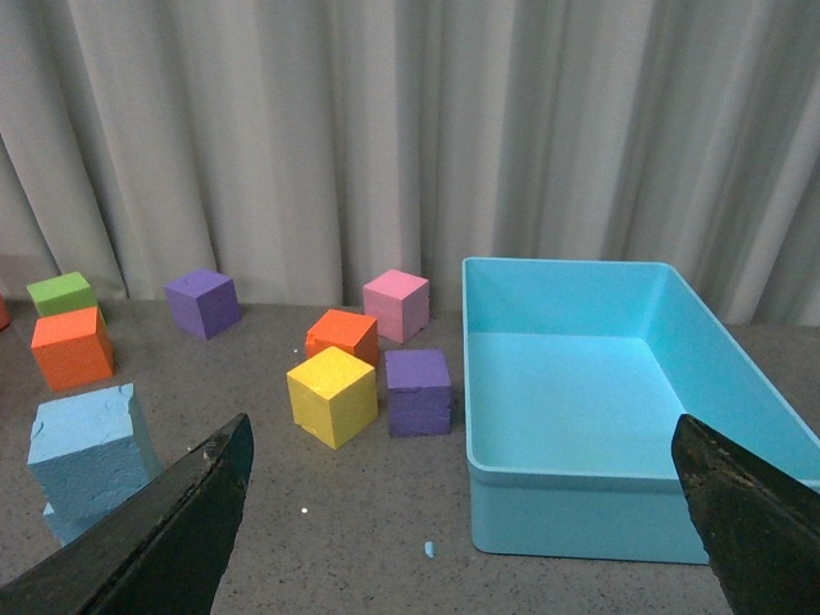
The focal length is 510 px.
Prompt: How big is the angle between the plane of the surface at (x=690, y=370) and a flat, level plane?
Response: Approximately 87 deg

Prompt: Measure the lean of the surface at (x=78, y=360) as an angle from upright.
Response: Approximately 1 deg

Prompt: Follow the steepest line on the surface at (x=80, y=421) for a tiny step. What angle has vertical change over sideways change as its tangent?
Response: Approximately 8 deg

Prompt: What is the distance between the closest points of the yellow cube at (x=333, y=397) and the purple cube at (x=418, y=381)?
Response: Approximately 0.9 cm

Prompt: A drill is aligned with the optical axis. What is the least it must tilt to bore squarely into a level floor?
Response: Approximately 61 deg

